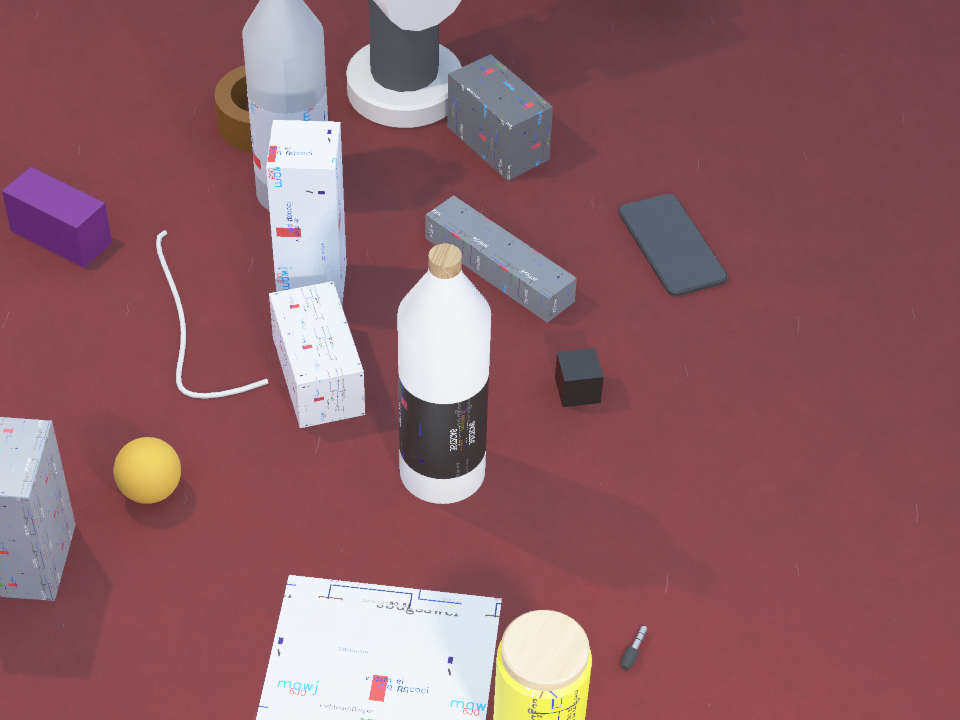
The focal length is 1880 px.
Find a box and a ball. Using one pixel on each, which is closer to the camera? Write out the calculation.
Box: pixel (502, 258), depth ≈ 209.1 cm
Ball: pixel (147, 470), depth ≈ 185.3 cm
Compare the depths: 185.3 < 209.1
Closer to the camera: ball
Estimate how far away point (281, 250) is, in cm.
201.6
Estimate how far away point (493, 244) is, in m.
2.105
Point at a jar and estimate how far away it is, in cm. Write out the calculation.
Pixel: (542, 669)
Opposite edges: (496, 663), (590, 668)
Apparent size = √((590 − 496)² + (668 − 663)²) = 94 px
Actual size ≈ 8.1 cm
Depth = focal length × actual size ÷ apparent size = 1880 × 8.1 ÷ 94 = 162.0 cm
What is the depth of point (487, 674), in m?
1.773
